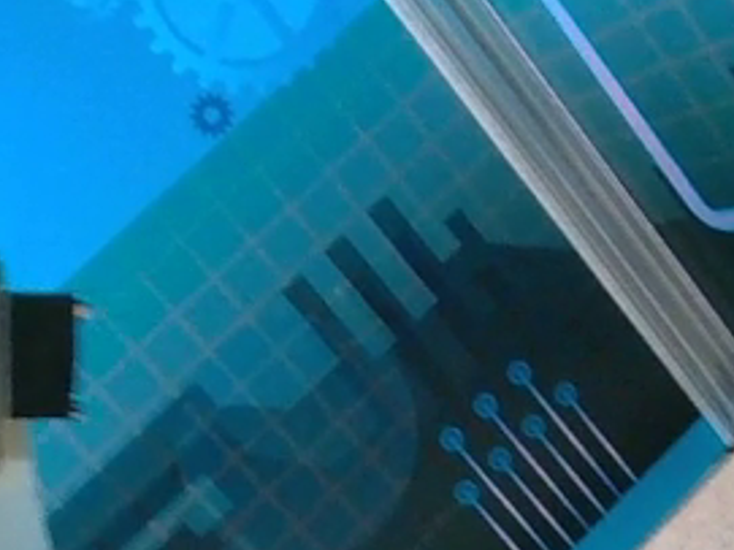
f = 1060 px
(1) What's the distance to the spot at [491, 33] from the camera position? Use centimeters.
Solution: about 79.4 cm
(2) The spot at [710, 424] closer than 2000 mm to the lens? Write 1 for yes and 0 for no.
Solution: 1
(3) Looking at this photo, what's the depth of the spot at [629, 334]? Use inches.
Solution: about 33.6 in
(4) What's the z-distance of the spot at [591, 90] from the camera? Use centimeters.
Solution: about 77.1 cm
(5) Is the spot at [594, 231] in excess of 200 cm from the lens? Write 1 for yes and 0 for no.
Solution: 0
